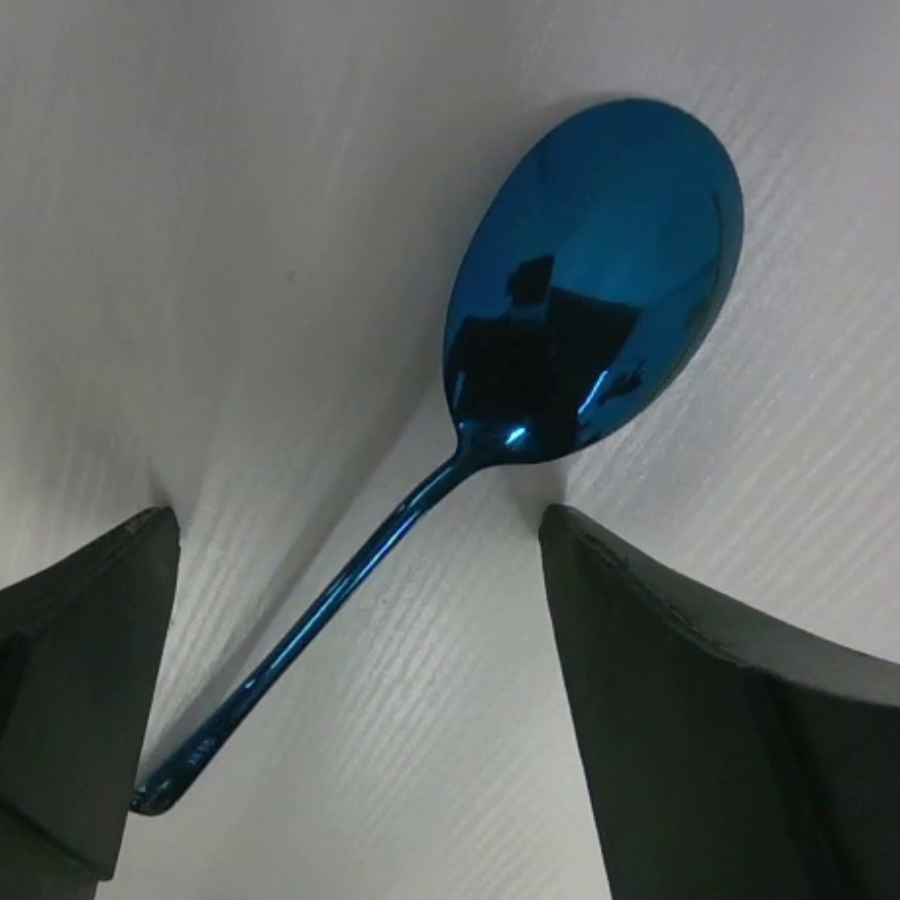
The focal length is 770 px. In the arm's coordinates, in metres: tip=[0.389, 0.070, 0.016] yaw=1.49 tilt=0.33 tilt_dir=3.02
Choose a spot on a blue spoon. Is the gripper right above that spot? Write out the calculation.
Blue spoon: pixel (578, 291)
Going straight down, the gripper lands at: (357, 521)
Error right in the image: about 0.034 m
Error up in the image: about 0.052 m
Image right, in the arm's axes = (cos(yaw), sin(yaw)) = (cos(1.49), sin(1.49)) = (0.081, 0.997)
Image up, in the arm's axes = (-sin(yaw), cos(yaw)) = (-0.997, 0.081)
Move = error right * image right + error up * image up = 0.034 * (0.081, 0.997) + 0.052 * (-0.997, 0.081) = (-0.049, 0.038) m
New position = tip + move = (0.389, 0.070) + (-0.049, 0.038) = (0.340, 0.108) m
Length of the move = sqrt((-0.049)^2 + 0.038^2) = 0.062 m
Lined up (within 0.02 m)? 0.062 >= 0.02, so no
